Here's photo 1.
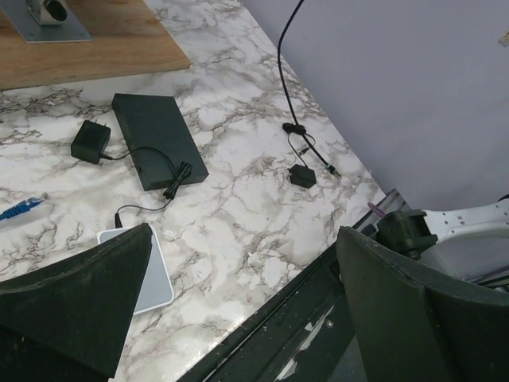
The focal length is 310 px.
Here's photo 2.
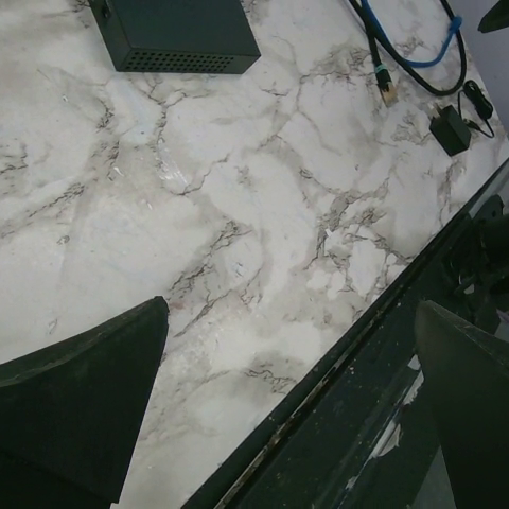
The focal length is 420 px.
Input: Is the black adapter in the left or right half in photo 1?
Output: left
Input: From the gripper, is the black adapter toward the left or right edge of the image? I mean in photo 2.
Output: right
